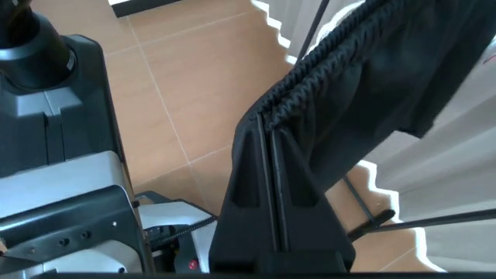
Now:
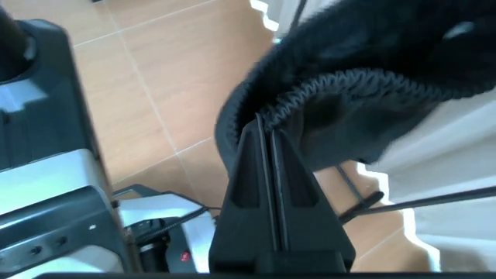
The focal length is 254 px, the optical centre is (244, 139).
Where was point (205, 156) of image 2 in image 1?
[215, 166]
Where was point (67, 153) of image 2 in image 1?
[97, 154]
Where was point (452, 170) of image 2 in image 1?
[465, 189]
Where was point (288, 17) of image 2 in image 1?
[302, 35]
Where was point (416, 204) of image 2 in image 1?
[426, 223]
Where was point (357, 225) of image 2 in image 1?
[367, 243]
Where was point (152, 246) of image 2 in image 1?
[160, 252]
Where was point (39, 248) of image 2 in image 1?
[67, 240]
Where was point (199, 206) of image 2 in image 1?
[208, 215]
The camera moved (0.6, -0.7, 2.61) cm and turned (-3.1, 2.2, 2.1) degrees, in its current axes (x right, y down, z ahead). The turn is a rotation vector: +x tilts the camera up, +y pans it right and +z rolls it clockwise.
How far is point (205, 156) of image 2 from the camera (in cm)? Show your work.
Same point in image 1: (215, 166)
Lens distortion: small
Without the rotation = (215, 166) rotated by (3.1, -2.2, -2.1) degrees = (206, 153)
Shift in y = 153 − 156 = -3 px, too small to triangulate
Depth by eye ≈ 127.7 cm
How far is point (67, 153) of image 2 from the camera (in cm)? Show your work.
Same point in image 1: (97, 154)
Lens distortion: small
Without the rotation = (97, 154) rotated by (3.1, -2.2, -2.1) degrees = (84, 146)
Shift in x = 84 − 67 = 17 px
Pixels from centre = 84 − 244 = -160 px
Depth = (focal length × move right − pixels from centre × move ahead) / shift = (254 × 0.6 − (-160) × 2.61) / 17 = (152.4 − (-417.6)) / 17 = 570 / 17 = 33.5 cm
